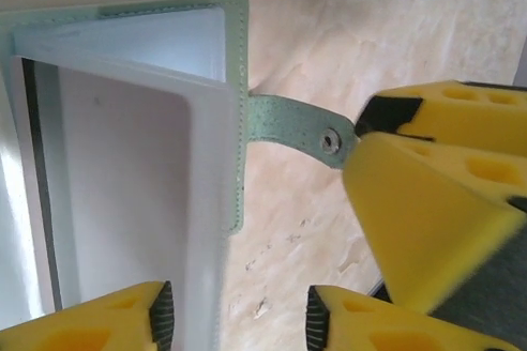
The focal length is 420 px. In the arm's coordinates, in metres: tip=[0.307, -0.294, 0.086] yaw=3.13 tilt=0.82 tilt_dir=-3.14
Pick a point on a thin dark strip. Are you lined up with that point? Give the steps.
Thin dark strip: pixel (41, 191)
Going straight down, the gripper lands at: (84, 191)
Offset right in the image ≈ -0.015 m
Offset up in the image ≈ 0.009 m
Image right, in the arm's axes = (cos(yaw), sin(yaw)) = (cos(3.13), sin(3.13)) = (-1.000, 0.012)
Image up, in the arm's axes = (-sin(yaw), cos(yaw)) = (-0.012, -1.000)
Move = offset right × image right + offset up × image up = -0.015 × (-1.000, 0.012) + 0.009 × (-0.012, -1.000) = (0.015, -0.009) m
Goal = tip + move = (0.307, -0.294) + (0.015, -0.009) = (0.322, -0.303) m
Length of the move = √(0.015² + (-0.009)²) = 0.017 m
Lined up (within 0.02 m)? 0.017 < 0.02, so yes
